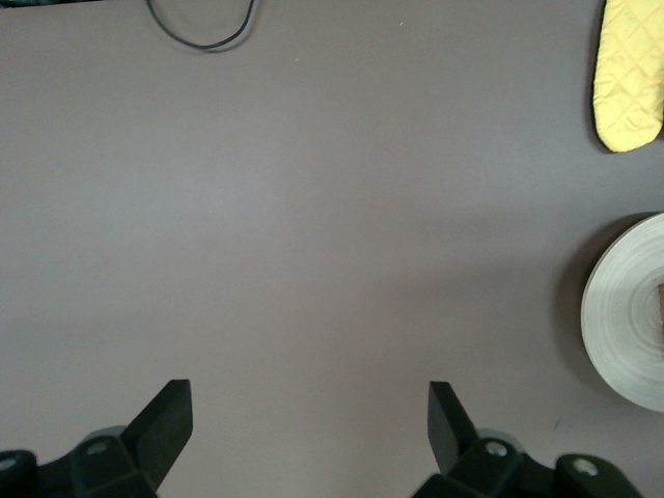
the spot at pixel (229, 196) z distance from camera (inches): 23.4
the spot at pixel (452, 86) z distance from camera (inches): 22.7
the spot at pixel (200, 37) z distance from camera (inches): 22.5
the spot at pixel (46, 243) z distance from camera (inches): 23.8
